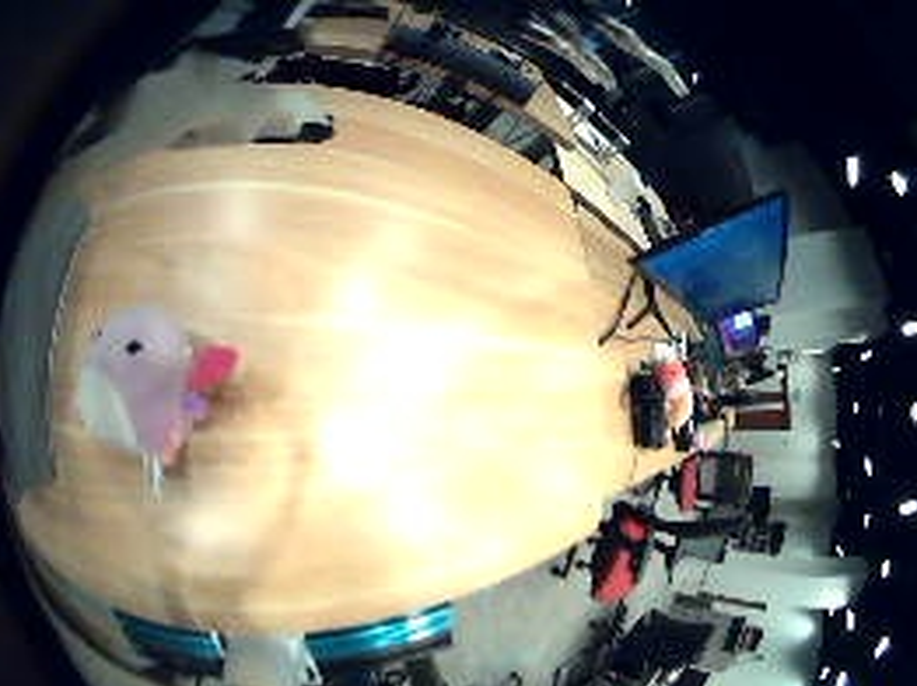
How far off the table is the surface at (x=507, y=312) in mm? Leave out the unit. 0
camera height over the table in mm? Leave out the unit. 261
